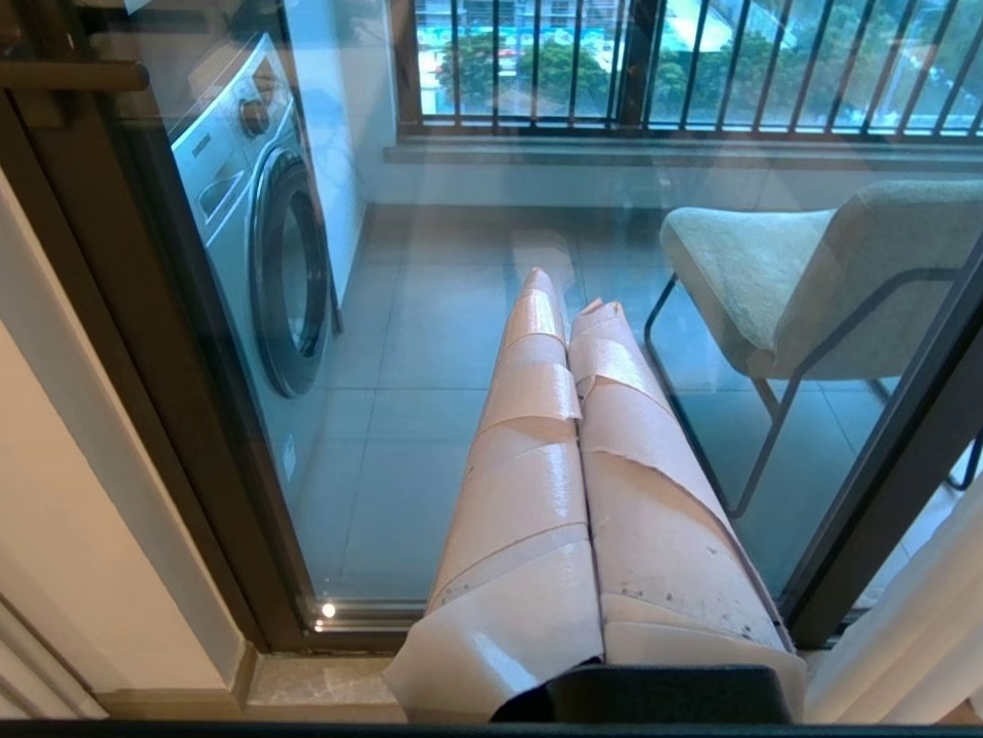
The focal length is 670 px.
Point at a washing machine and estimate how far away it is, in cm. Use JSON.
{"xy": [241, 152], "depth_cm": 58.5}
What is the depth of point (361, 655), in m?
1.150
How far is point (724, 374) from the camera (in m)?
0.776
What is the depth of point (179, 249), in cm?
60.9
